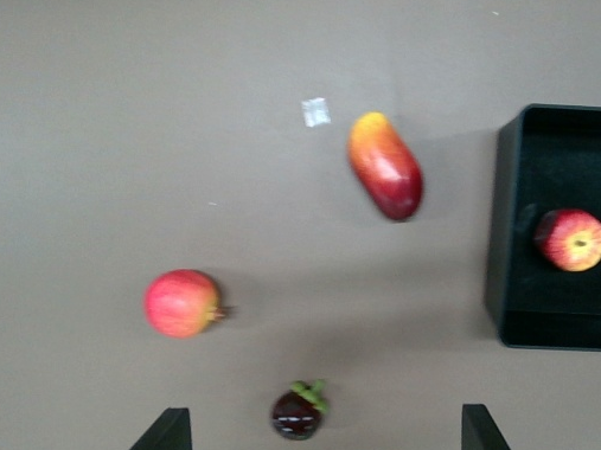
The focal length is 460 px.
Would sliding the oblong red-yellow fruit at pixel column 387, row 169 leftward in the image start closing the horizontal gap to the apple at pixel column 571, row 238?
no
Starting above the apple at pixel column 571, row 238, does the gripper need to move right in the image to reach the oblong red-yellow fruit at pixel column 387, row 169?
no
